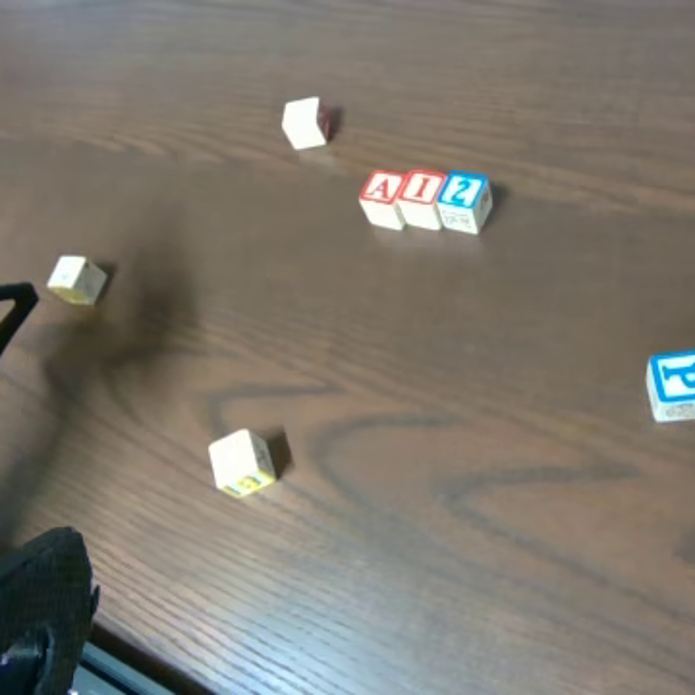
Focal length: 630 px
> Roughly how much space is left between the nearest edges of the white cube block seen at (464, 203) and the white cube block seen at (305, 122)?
approximately 0.14 meters
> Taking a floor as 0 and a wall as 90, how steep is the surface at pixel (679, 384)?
approximately 0 deg
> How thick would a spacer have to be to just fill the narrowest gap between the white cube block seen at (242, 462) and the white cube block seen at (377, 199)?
approximately 0.19 meters
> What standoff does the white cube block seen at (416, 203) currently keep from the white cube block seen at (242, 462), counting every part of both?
approximately 0.19 meters
